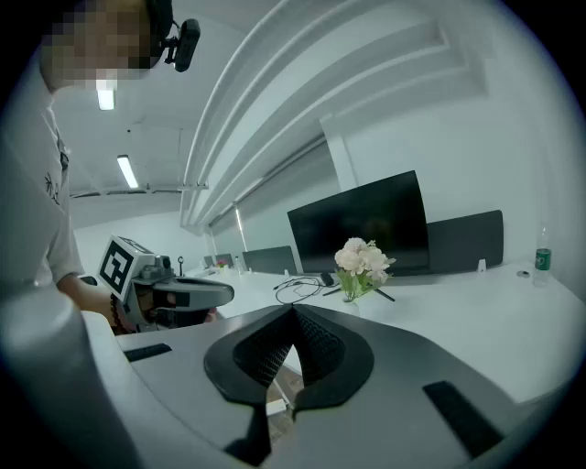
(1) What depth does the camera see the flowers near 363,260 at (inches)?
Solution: About 11.6 in from the camera.
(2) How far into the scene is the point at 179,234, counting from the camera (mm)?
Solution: 2867 mm.
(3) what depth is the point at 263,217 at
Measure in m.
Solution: I'd say 1.581 m.
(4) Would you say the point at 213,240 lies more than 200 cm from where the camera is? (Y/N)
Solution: Y
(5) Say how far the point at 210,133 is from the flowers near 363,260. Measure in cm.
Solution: They're about 163.5 cm apart.
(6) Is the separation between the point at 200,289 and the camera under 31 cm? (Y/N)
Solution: Y
